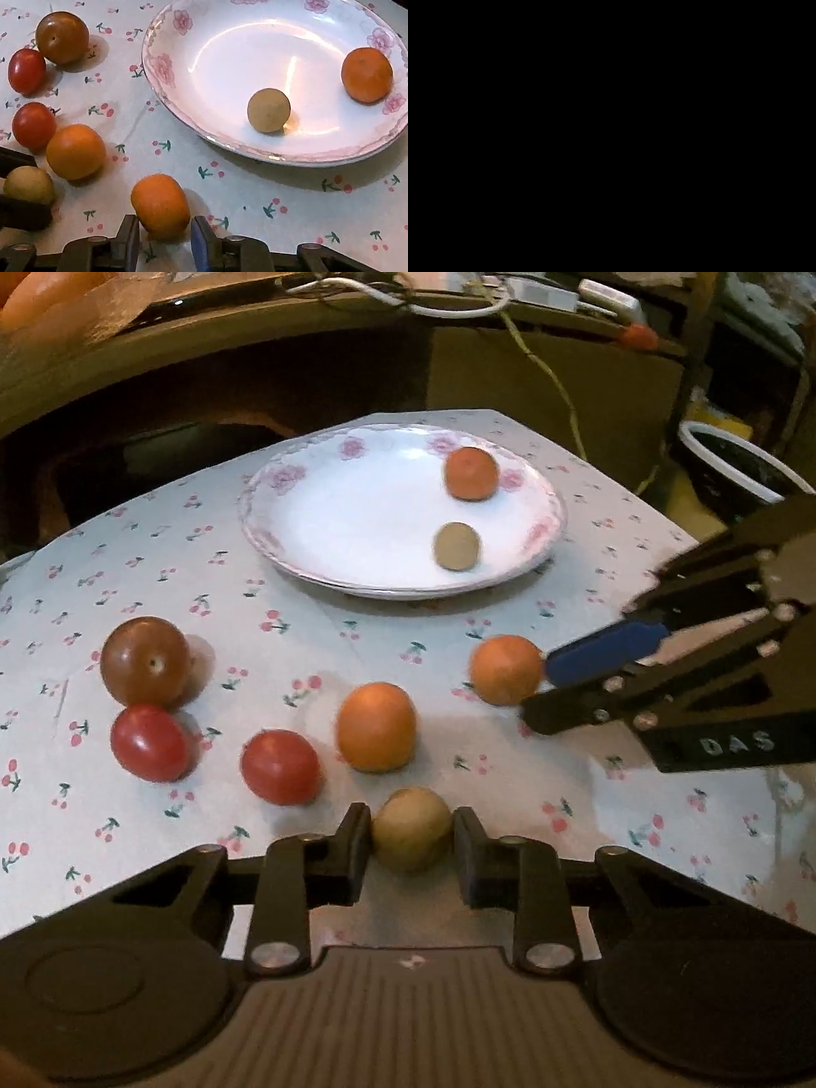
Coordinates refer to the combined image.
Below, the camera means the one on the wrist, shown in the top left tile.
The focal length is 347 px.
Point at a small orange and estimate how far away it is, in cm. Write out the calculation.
Location: (160, 206)
Edges: (147, 176), (178, 240)
Size in the image = sqrt((178 - 147)^2 + (240 - 176)^2) = 71 px
Real size ≈ 3.2 cm
Distance = focal length * real size / size in the image = 347 * 3.2 / 71 = 15.6 cm
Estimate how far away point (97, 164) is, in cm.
19.1
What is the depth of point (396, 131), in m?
0.154
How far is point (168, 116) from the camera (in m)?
0.218
